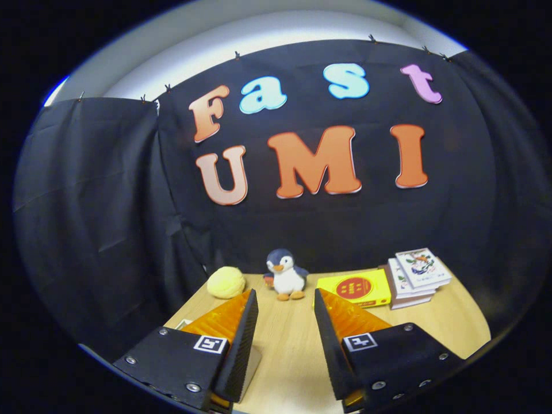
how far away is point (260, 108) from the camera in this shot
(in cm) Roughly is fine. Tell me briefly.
76cm.
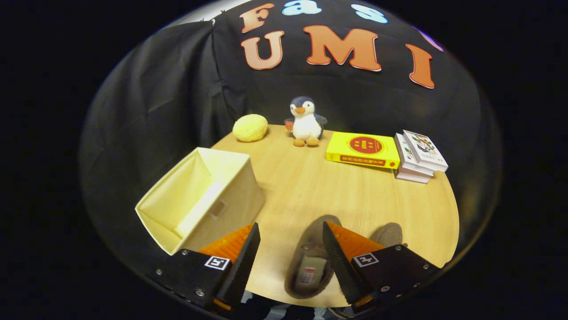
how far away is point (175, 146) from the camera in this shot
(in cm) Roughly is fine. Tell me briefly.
77cm.
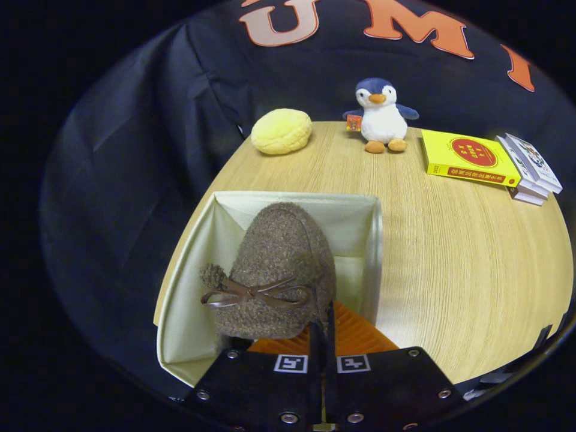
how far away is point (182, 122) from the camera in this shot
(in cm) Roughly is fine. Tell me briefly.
70cm.
